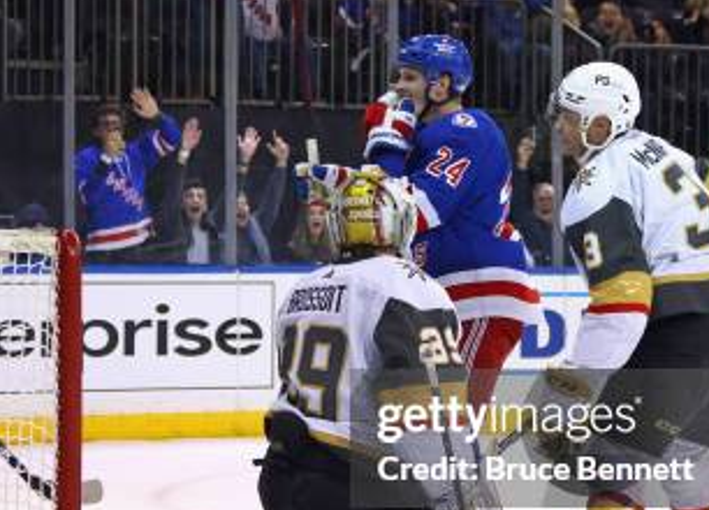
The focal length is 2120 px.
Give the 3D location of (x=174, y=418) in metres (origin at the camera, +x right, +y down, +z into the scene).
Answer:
(-0.79, 0.72, 9.37)

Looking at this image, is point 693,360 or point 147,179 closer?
point 693,360

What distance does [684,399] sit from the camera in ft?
15.7

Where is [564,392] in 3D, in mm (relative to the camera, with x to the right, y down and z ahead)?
(455, 300, 4649)

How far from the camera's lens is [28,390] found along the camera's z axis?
4.68 meters

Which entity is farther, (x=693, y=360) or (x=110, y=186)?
(x=110, y=186)

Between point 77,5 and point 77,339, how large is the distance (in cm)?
536

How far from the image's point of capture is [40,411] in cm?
449

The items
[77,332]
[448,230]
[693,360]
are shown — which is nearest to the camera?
[77,332]

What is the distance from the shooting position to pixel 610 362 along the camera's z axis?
180 inches

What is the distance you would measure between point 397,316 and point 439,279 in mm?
1563

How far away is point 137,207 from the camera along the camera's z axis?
30.1 ft

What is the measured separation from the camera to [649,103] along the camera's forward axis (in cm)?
998

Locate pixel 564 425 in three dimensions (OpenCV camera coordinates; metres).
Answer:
(0.47, 0.38, 4.81)

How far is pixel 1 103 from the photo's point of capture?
8.98 metres

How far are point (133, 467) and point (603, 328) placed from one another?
13.2 ft

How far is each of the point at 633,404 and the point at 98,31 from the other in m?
4.91

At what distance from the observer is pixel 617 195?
4714mm

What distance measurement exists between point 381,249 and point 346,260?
0.25 ft

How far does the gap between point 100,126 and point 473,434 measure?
496 centimetres

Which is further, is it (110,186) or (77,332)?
(110,186)

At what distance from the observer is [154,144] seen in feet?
30.1

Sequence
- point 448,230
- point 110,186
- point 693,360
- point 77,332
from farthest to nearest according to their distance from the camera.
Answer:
1. point 110,186
2. point 448,230
3. point 693,360
4. point 77,332
